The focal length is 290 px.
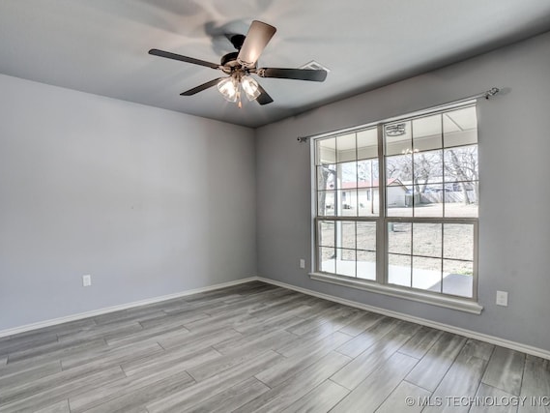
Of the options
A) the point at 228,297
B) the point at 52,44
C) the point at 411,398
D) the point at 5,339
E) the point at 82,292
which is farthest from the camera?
the point at 228,297

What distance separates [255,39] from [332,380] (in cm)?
231

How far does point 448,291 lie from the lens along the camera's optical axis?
9.36ft

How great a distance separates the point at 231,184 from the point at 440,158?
9.52 ft

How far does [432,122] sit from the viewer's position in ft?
9.76

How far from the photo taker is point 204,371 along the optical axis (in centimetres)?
215

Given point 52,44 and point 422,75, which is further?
point 422,75

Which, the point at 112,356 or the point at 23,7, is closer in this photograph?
the point at 23,7

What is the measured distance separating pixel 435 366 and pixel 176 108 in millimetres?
3952

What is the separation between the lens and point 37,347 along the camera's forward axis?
253 centimetres

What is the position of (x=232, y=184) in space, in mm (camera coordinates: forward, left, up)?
(4591, 688, 357)

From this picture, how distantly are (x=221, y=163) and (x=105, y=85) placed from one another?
1.82 m

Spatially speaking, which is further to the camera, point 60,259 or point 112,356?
point 60,259

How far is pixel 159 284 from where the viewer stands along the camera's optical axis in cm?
379

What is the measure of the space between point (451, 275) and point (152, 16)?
11.1 feet

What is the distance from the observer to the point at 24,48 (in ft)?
7.69

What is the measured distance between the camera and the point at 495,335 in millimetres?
2507

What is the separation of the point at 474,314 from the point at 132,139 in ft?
13.6

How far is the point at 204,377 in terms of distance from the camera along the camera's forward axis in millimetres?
2073

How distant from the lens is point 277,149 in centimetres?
448

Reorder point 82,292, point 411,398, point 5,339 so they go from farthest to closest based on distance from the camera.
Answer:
1. point 82,292
2. point 5,339
3. point 411,398

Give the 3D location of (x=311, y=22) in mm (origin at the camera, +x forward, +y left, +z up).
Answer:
(2077, -264, 1331)

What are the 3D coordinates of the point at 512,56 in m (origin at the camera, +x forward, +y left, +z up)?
(2.40, -1.98, 1.25)
